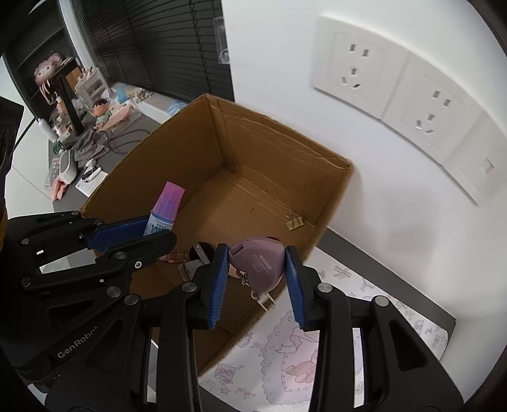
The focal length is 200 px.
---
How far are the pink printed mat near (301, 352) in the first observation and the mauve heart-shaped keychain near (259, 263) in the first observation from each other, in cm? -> Just about 31.4 cm.
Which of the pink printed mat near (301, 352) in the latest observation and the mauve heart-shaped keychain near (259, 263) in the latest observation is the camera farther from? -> Looks like the pink printed mat.
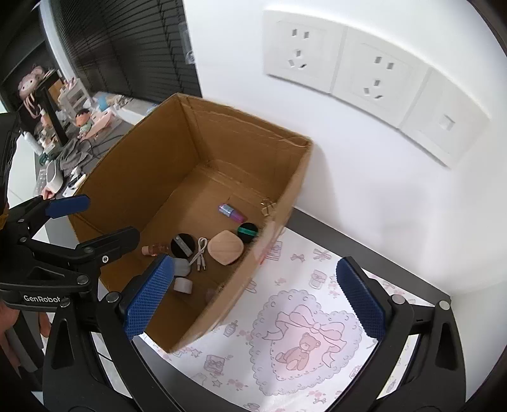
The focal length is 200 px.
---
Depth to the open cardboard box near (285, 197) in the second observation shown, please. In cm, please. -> Looks like 20.4 cm.
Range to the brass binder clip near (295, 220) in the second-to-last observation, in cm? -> The brass binder clip near (295, 220) in the second-to-last observation sits about 40.0 cm away.
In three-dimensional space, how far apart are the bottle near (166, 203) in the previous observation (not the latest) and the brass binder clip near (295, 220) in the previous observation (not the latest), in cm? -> The distance is about 30.4 cm.
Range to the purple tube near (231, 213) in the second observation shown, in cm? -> Close to 40.5 cm.
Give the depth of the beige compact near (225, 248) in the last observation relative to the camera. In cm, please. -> I'd say 37.5 cm.
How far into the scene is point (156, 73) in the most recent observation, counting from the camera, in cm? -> About 37.1 cm from the camera.
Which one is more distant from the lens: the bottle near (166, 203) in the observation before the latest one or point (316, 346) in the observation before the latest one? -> Looks like point (316, 346) in the observation before the latest one.
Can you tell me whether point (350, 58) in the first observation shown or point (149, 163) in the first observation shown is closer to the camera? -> Looks like point (350, 58) in the first observation shown.
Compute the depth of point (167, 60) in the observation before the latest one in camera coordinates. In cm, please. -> Depth: 36.3 cm.
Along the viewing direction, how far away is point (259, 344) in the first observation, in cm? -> Close to 30.5 cm.
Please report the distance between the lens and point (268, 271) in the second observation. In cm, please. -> I'd say 36.9 cm.
